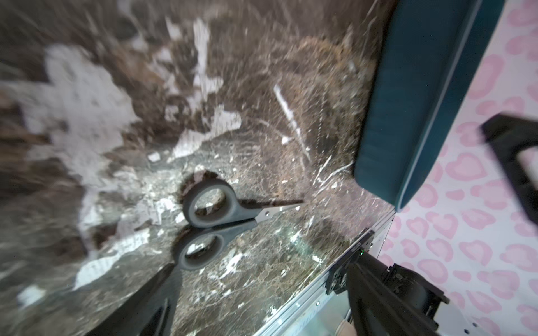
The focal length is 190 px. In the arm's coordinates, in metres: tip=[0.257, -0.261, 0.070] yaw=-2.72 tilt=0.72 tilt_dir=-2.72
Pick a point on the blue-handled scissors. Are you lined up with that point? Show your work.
Blue-handled scissors: at (221, 225)
Going straight down, the gripper lands at: (213, 218)
Error right in the image ~ 0.006 m
Error up in the image ~ -0.011 m
Image right, in the arm's axes = (cos(yaw), sin(yaw)) = (cos(-2.72), sin(-2.72)) = (-0.912, -0.409)
Image up, in the arm's axes = (-sin(yaw), cos(yaw)) = (0.409, -0.912)
Move = error right * image right + error up * image up = 0.006 * (-0.912, -0.409) + (-0.011) * (0.409, -0.912) = (-0.010, 0.008) m
New position = tip + move = (0.257, -0.261) + (-0.010, 0.008) = (0.247, -0.253) m
Length of the move = sqrt((-0.010)**2 + 0.008**2) = 0.013 m
Lined up (within 0.02 m)? 0.013 < 0.02, so yes
